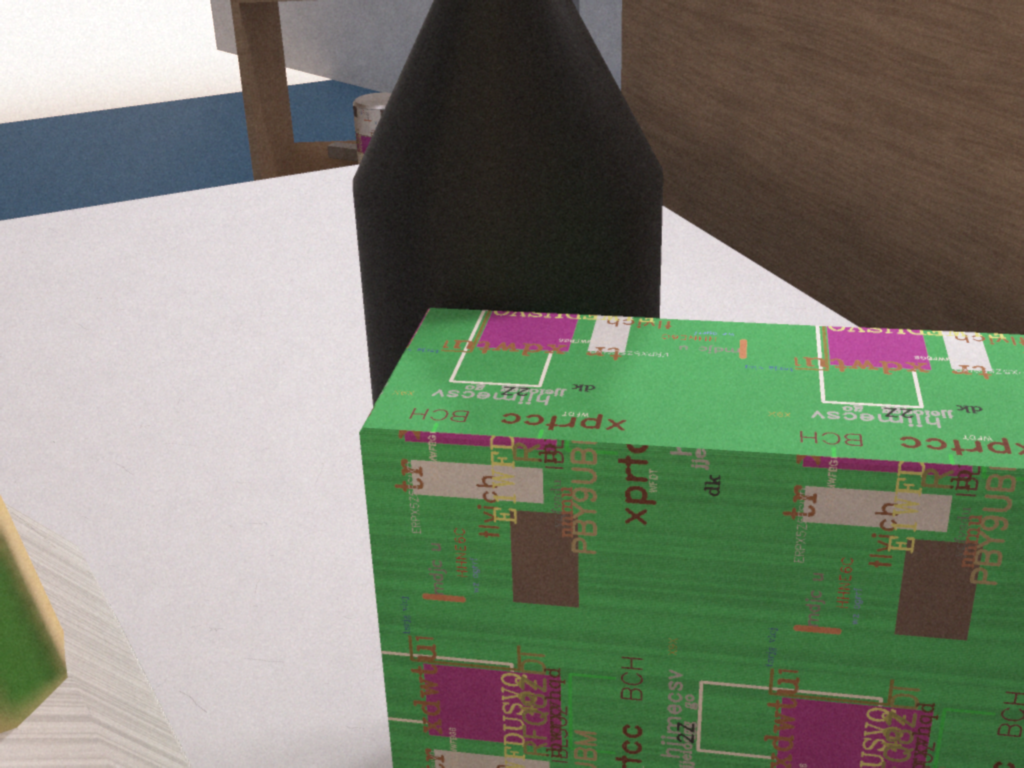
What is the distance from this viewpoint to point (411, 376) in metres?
0.294

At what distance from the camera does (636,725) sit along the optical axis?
0.298m

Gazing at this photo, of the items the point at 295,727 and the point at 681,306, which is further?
the point at 681,306

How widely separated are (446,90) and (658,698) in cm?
16.0

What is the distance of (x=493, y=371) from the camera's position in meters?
0.295

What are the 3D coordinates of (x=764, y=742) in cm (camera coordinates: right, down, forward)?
(5.8, 8.3, 29.4)

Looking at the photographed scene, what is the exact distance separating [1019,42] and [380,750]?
0.544 metres

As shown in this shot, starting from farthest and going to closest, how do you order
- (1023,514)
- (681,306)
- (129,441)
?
(681,306)
(129,441)
(1023,514)

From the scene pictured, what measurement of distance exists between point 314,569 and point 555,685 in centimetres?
31.0

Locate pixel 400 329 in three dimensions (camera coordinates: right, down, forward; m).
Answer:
(-0.031, -0.015, 0.348)

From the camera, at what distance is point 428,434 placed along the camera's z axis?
0.271 meters

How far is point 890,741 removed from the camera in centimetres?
28.7

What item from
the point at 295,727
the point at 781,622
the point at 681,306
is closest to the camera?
the point at 781,622

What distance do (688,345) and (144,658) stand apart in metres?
0.330

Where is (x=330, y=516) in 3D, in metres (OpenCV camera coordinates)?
(-0.090, 0.066, 0.628)

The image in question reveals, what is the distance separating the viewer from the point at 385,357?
1.179 ft

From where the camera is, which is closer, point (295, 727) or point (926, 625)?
point (926, 625)

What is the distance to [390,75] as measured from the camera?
4316 millimetres

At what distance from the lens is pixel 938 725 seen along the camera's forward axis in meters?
0.283

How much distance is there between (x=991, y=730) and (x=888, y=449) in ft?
0.240

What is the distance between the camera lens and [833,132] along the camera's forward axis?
91.7cm

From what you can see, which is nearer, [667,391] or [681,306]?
[667,391]

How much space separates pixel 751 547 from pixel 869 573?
0.025 meters
